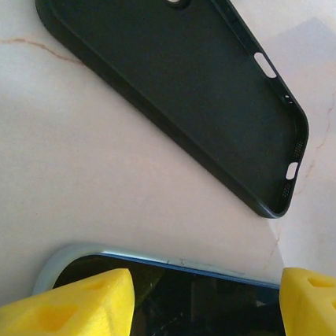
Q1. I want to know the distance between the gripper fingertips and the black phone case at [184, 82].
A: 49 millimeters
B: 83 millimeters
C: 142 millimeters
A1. B

